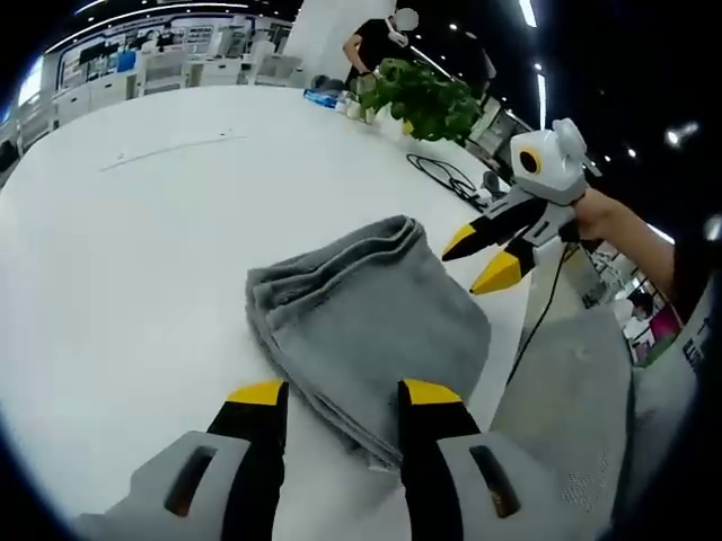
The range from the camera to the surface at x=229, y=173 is 10.9 inches.
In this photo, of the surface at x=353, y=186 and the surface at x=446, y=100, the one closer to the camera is the surface at x=353, y=186.
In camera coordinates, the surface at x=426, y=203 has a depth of 17.4 inches.
